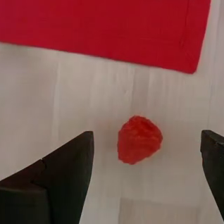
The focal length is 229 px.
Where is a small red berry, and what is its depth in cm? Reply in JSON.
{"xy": [139, 139], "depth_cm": 11.1}
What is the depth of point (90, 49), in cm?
12.3
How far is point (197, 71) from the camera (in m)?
0.121
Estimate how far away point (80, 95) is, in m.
0.123
